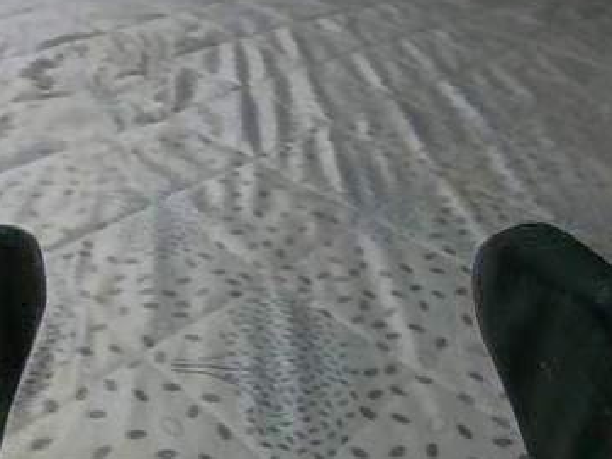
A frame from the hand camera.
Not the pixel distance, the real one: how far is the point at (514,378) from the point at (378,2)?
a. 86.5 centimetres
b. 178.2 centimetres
a
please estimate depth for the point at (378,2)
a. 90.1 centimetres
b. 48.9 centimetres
a
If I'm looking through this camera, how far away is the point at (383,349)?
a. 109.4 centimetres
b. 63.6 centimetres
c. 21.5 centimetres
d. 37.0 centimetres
d
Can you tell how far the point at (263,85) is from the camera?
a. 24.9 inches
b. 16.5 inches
a
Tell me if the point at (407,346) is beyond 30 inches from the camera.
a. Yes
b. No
b
